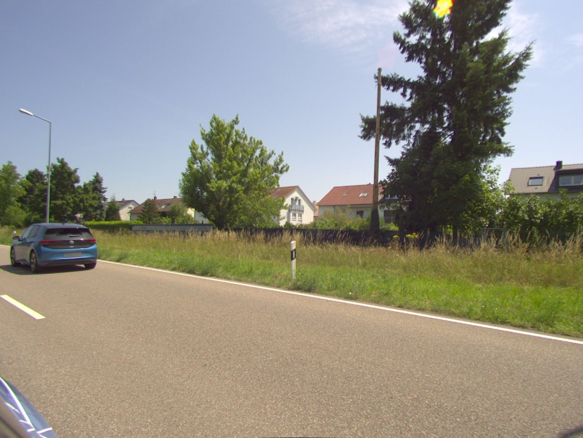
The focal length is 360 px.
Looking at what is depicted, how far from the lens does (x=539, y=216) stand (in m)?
15.0

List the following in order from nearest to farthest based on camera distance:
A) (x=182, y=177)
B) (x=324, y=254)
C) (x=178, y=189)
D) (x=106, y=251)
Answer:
(x=106, y=251), (x=324, y=254), (x=178, y=189), (x=182, y=177)

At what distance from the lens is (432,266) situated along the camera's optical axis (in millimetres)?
10353

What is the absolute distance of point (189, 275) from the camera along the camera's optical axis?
36.3ft

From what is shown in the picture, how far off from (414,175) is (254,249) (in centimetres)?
941

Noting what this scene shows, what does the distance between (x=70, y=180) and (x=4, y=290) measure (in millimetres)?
45963

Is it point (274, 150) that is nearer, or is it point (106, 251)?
point (106, 251)

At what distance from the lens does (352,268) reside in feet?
37.8

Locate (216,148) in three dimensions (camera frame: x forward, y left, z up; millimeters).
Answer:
(30389, 6156, 5725)

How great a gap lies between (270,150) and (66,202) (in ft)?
101

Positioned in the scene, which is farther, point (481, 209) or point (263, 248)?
point (481, 209)

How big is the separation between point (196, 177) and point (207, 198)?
2.03 m

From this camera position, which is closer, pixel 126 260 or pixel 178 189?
pixel 126 260

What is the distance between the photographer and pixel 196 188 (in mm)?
30952

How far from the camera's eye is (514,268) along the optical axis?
8.90 meters

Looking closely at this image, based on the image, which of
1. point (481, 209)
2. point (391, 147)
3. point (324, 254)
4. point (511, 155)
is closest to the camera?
point (324, 254)

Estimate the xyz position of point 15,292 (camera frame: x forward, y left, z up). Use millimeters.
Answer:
(8304, 6134, -1593)

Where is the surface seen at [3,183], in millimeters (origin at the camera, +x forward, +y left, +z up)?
(64699, 49843, 6071)

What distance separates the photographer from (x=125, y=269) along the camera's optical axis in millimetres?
12621

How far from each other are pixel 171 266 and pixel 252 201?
1538 centimetres

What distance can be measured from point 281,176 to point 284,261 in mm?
20477

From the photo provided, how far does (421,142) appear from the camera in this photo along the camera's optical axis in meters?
23.5

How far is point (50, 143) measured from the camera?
24.8 meters
